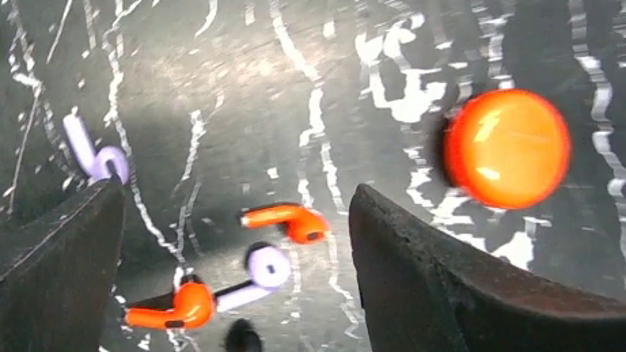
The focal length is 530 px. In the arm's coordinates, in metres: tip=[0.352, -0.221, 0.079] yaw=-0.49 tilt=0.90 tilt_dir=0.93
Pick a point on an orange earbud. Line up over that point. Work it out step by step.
Orange earbud: pixel (306, 226)
Going straight down, the gripper lands at: (206, 175)
Error right in the picture ≈ 0.037 m
Error up in the picture ≈ -0.019 m
Picture right, in the arm's axes = (cos(yaw), sin(yaw)) = (cos(-0.49), sin(-0.49)) = (0.882, -0.471)
Picture up, in the arm's axes = (-sin(yaw), cos(yaw)) = (0.471, 0.882)
Move = error right × picture right + error up × picture up = 0.037 × (0.882, -0.471) + (-0.019) × (0.471, 0.882) = (0.024, -0.034) m
Goal = tip + move = (0.352, -0.221) + (0.024, -0.034) = (0.376, -0.255) m
Length of the move = √(0.024² + (-0.034)²) = 0.042 m
Lined up to begin with (within 0.02 m)? 0.042 ≥ 0.02, so no
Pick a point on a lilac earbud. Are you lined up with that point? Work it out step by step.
Lilac earbud: pixel (109, 162)
Going straight down, the gripper lands at: (206, 175)
Error right in the picture ≈ -0.037 m
Error up in the picture ≈ 0.005 m
Picture right, in the arm's axes = (cos(yaw), sin(yaw)) = (cos(-0.49), sin(-0.49)) = (0.882, -0.471)
Picture up, in the arm's axes = (-sin(yaw), cos(yaw)) = (0.471, 0.882)
Move = error right × picture right + error up × picture up = -0.037 × (0.882, -0.471) + 0.005 × (0.471, 0.882) = (-0.030, 0.022) m
Goal = tip + move = (0.352, -0.221) + (-0.030, 0.022) = (0.322, -0.199) m
Length of the move = √((-0.030)² + 0.022²) = 0.037 m
Lined up (within 0.02 m)? 0.037 ≥ 0.02, so no
